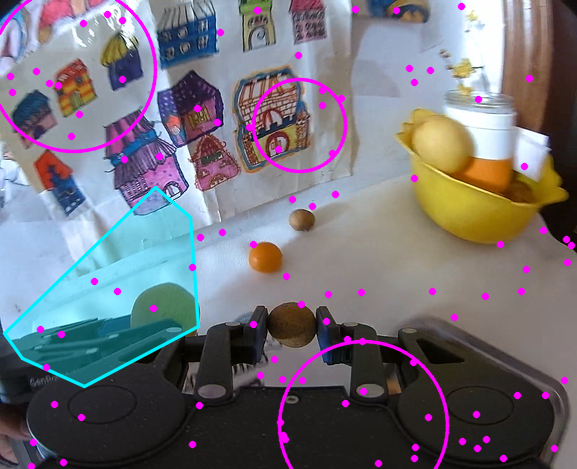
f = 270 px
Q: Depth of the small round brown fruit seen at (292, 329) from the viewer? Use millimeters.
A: Estimated at 124 mm.
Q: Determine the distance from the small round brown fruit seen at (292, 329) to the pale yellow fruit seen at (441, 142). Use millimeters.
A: Somewhere around 199 mm.
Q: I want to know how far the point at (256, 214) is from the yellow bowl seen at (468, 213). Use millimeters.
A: That's roughly 241 mm.
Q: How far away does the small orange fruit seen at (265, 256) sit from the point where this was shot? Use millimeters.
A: Maybe 274 mm.
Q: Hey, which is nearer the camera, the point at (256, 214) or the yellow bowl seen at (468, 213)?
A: Going with the yellow bowl seen at (468, 213).
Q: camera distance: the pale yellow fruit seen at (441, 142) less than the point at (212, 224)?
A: yep
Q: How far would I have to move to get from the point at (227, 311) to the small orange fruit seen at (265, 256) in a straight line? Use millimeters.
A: Roughly 69 mm in a straight line.
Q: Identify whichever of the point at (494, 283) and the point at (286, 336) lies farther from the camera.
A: The point at (494, 283) is further.
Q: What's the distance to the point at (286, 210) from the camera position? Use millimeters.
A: Around 341 mm.
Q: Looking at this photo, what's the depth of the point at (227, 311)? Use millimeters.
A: It's roughly 264 mm from the lens.
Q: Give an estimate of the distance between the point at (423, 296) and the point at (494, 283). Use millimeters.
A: About 90 mm apart.
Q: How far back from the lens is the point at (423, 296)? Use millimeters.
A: I'd estimate 240 mm.
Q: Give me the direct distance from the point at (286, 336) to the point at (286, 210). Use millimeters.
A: approx 234 mm
